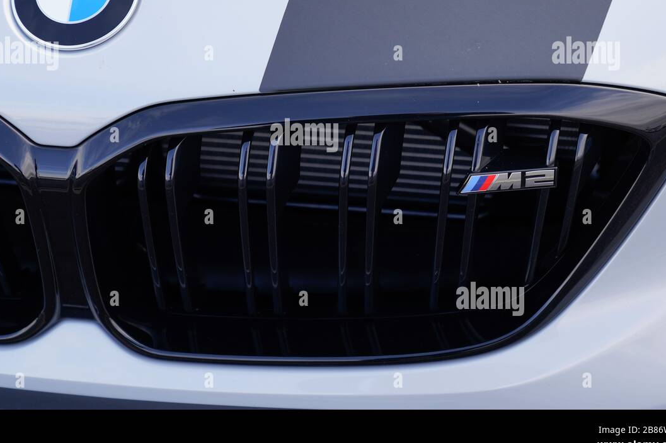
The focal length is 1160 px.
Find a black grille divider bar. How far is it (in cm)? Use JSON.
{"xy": [377, 197], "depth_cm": 70.5}
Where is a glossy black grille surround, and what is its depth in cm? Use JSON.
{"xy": [356, 226], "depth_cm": 77.3}
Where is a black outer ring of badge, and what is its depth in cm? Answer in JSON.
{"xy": [88, 26], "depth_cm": 71.6}
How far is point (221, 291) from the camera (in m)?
0.760
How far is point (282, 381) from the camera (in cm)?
70.4
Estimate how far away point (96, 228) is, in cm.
72.4
